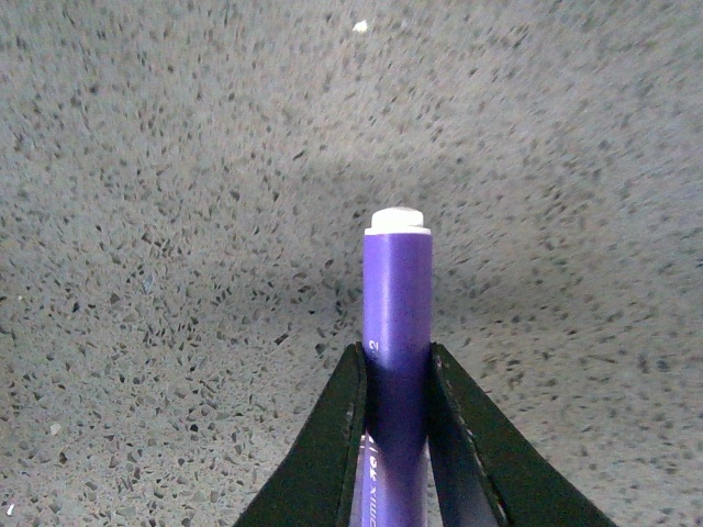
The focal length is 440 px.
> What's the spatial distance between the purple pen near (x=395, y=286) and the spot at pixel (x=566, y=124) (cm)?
Estimated: 7.9 cm.
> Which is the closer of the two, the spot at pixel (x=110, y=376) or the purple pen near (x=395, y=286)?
The purple pen near (x=395, y=286) is the nearer one.
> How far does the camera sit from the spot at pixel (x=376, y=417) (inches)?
Approximately 3.5 in.
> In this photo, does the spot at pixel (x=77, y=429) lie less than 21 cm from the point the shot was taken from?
yes
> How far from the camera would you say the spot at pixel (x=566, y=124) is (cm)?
Looks like 12.6 cm.
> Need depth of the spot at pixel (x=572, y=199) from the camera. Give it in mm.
124 mm.
